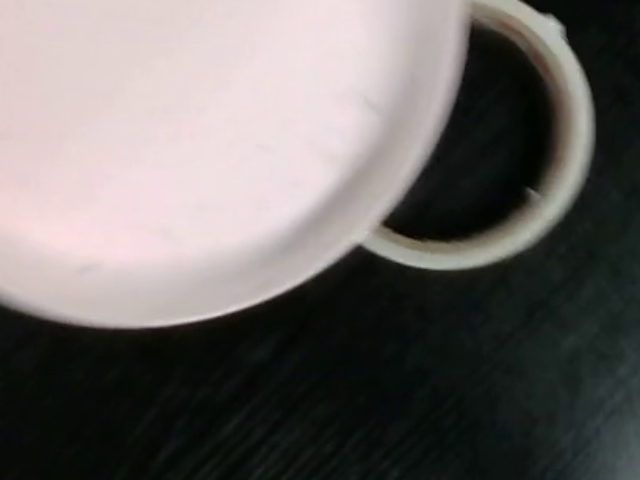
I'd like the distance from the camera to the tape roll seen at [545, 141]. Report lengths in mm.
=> About 322 mm from the camera.
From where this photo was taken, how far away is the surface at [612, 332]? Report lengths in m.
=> It's 0.322 m away.
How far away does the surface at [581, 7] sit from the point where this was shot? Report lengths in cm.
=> Estimated at 32.2 cm.
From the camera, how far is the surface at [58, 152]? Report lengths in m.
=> Roughly 0.316 m from the viewpoint.
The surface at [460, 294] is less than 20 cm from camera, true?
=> no
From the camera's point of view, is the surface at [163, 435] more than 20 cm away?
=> yes
